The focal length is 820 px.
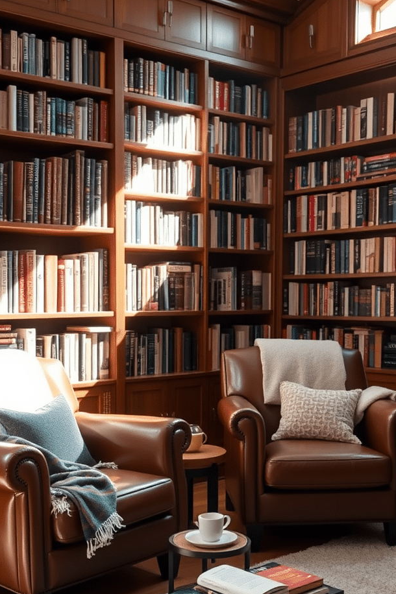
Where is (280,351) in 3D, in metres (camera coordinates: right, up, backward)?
(0.44, -0.29, -4.36)

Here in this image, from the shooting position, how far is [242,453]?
3.69m

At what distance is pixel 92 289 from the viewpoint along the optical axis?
457cm

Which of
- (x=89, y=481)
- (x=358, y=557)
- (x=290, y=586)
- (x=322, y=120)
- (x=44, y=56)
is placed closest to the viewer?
(x=290, y=586)

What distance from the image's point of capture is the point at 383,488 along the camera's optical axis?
12.1 ft

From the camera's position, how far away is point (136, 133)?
479 cm

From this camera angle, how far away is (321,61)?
539 cm

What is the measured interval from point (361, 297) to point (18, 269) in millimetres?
2245

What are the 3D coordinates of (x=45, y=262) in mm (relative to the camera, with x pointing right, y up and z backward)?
(-811, 180, -4348)

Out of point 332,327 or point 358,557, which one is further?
point 332,327

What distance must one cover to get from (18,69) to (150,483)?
7.50 ft

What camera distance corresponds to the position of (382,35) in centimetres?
514

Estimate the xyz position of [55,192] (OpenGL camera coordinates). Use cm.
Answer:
(-76, 55, -436)

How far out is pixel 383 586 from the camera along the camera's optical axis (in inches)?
124

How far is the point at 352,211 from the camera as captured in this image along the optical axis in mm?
5290

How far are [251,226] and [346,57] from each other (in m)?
1.19

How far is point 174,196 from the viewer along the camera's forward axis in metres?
4.96

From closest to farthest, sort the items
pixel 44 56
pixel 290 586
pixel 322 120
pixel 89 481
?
1. pixel 290 586
2. pixel 89 481
3. pixel 44 56
4. pixel 322 120

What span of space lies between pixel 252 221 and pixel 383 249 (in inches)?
35.0

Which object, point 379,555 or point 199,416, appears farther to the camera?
point 199,416

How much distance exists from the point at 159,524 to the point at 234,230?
8.49 ft

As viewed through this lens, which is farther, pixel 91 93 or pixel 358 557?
pixel 91 93

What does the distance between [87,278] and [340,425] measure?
161cm
